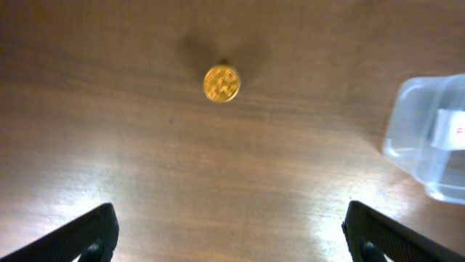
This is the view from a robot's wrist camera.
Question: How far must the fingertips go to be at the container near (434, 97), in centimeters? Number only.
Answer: 35.2

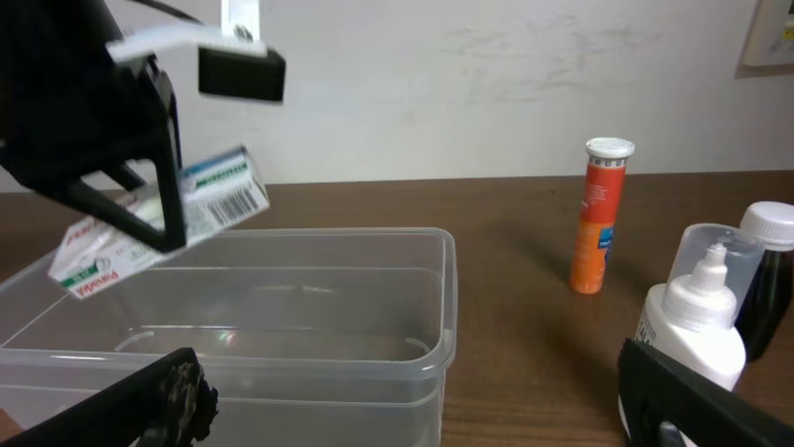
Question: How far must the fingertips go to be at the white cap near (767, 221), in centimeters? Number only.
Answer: 27.6

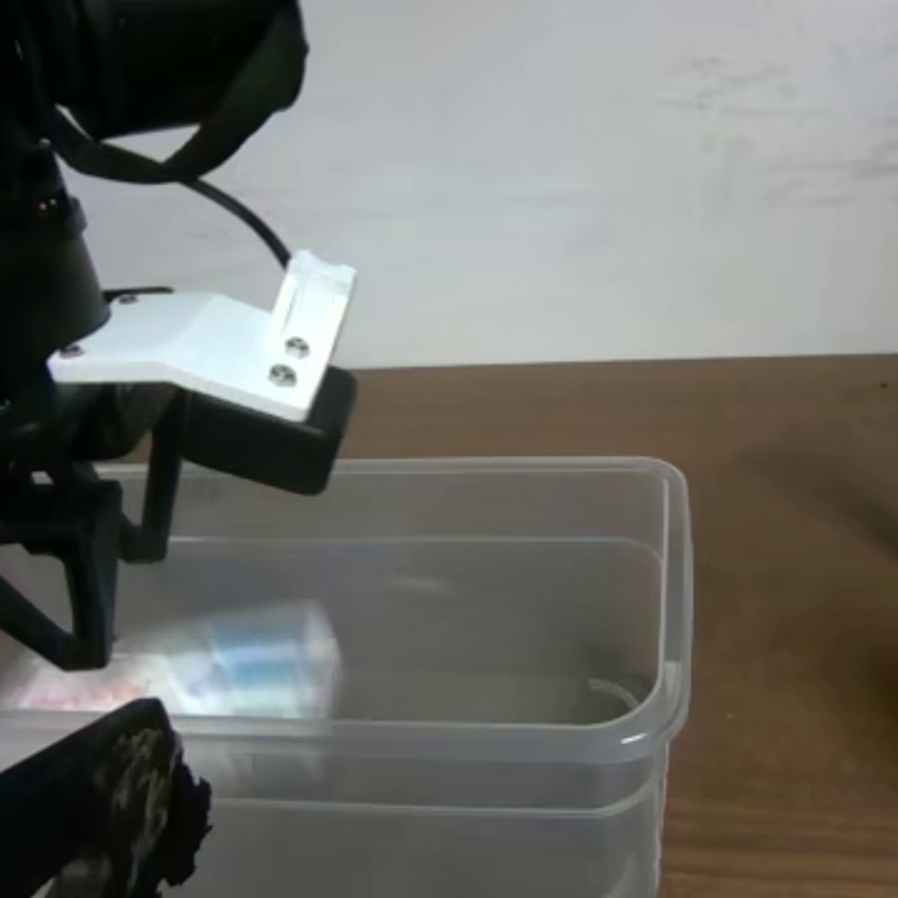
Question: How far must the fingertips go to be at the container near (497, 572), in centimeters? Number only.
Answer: 22.8

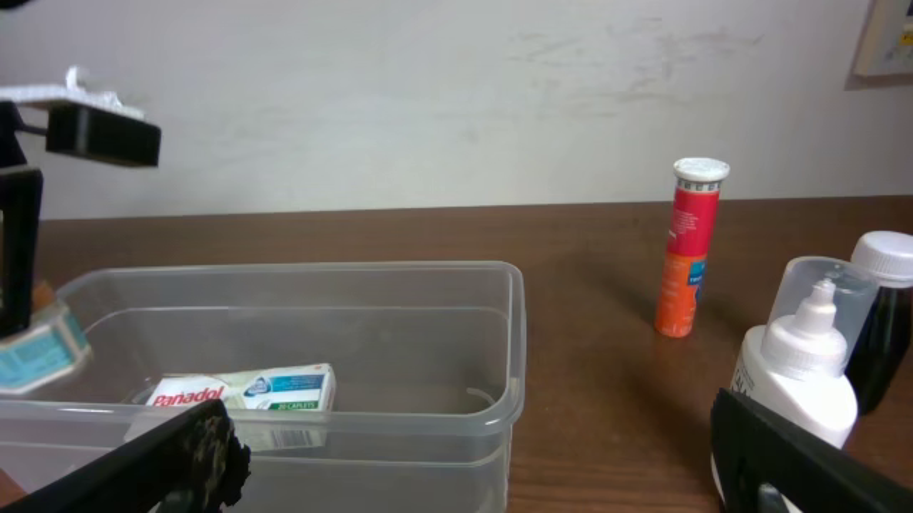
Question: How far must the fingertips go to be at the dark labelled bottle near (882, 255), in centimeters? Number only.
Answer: 27.6

